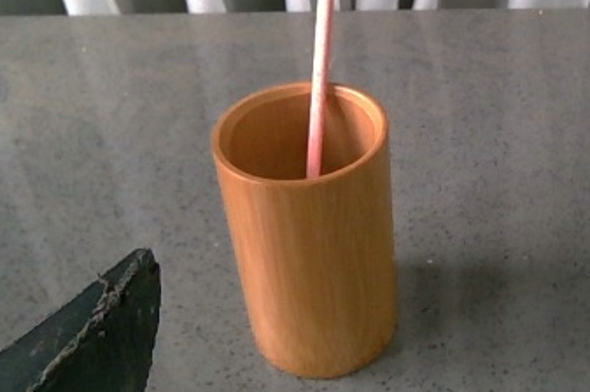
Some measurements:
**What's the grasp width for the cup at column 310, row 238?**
The cup at column 310, row 238: about 7.4 cm.

